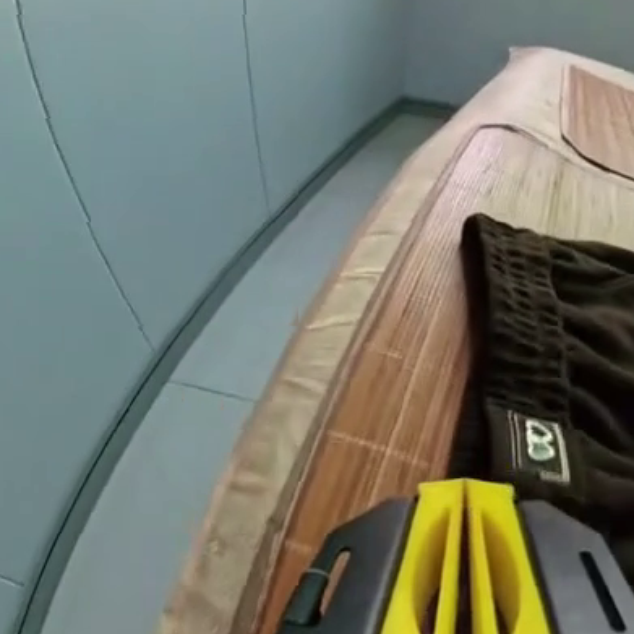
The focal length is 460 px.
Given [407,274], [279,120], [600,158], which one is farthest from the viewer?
[279,120]

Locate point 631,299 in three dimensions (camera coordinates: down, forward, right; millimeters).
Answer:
(-42, 411, 316)

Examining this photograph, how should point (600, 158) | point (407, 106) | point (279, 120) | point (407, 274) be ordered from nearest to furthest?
1. point (407, 274)
2. point (600, 158)
3. point (279, 120)
4. point (407, 106)

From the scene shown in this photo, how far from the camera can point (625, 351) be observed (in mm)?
352

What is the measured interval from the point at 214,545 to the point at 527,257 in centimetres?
37.3

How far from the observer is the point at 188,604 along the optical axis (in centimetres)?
25.3

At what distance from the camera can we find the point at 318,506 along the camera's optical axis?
0.282 metres

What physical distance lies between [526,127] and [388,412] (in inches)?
23.49

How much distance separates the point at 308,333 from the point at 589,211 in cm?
42.2

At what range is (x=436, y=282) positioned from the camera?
41.8 cm

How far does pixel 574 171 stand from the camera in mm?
631

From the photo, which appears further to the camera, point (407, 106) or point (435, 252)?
point (407, 106)

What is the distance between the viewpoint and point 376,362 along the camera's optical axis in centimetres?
35.8

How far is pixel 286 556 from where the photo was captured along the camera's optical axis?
0.262m

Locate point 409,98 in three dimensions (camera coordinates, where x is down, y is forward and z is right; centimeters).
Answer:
(-120.2, 242.7, 40.6)

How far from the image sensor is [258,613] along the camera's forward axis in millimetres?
238

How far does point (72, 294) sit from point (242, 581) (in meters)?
0.795

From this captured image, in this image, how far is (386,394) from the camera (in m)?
0.337

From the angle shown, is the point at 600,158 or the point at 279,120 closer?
the point at 600,158

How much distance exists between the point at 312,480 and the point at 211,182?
1080 millimetres

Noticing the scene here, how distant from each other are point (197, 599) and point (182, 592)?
0.043ft

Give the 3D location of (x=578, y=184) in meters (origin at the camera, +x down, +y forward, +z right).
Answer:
(-0.218, 0.602, 0.350)

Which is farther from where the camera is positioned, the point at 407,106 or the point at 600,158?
the point at 407,106
